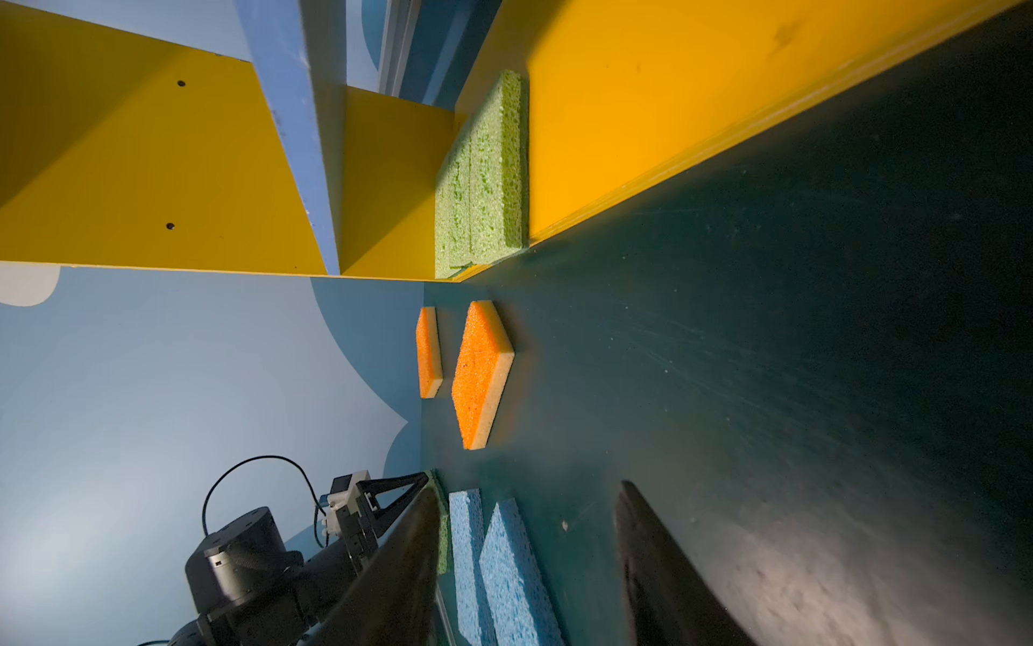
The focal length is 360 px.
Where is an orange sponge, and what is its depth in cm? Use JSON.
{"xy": [486, 353], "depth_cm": 29.7}
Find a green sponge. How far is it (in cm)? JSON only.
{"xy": [482, 178], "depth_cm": 27.4}
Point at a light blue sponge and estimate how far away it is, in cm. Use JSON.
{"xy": [518, 597], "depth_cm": 24.5}
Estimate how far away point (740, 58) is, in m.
0.115
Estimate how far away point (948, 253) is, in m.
0.081
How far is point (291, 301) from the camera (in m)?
0.639
